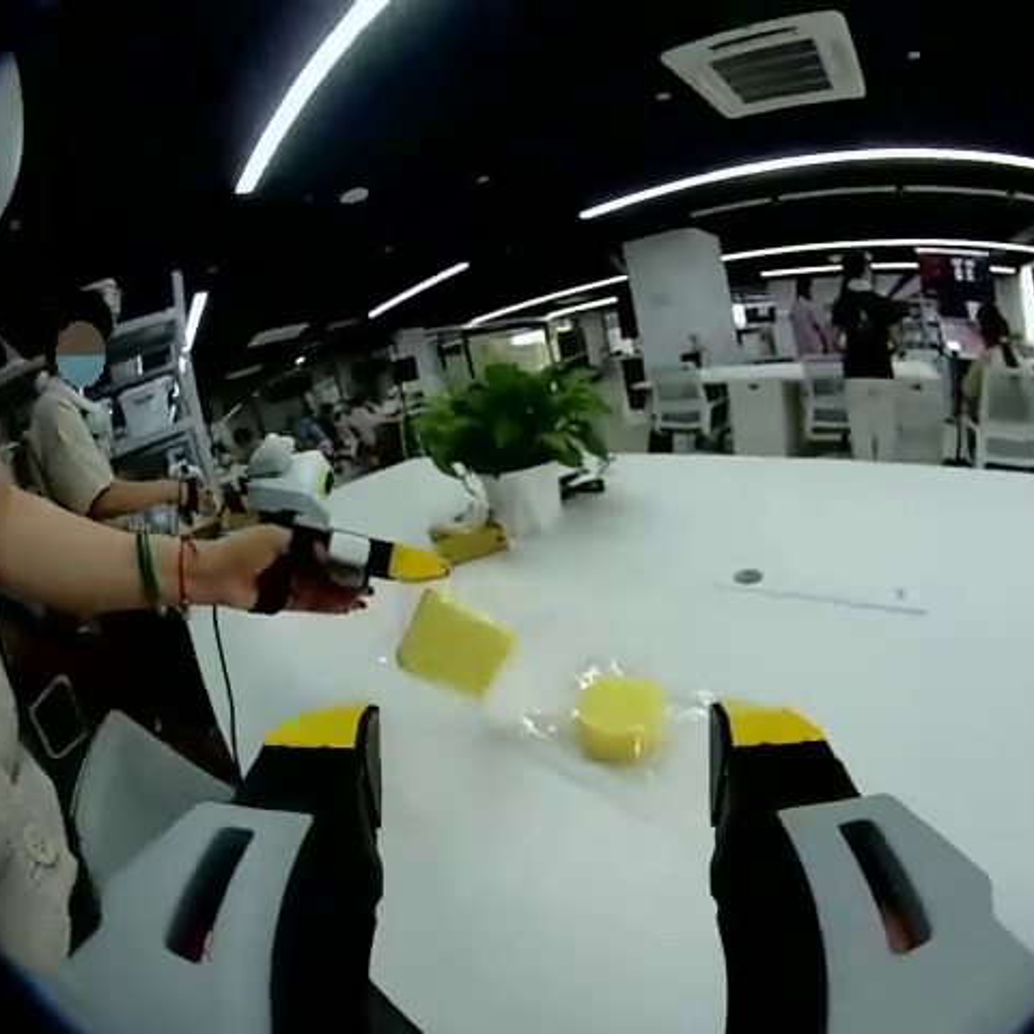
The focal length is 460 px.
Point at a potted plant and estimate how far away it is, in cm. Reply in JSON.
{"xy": [520, 421], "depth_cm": 77.6}
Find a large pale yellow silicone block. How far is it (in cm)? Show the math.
Location: (451, 647)
Edges: (410, 625), (496, 671)
Apparent size = sqrt((496 - 410)^2 + (671 - 625)^2) = 98 px
True size: about 7.7 cm
Distance = focal length * true size / apparent size = 460 * 7.7 / 98 = 36.1 cm
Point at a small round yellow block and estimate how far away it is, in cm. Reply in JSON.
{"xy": [619, 720], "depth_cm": 33.4}
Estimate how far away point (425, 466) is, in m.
1.81
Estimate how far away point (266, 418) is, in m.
4.97
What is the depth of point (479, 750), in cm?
37.2
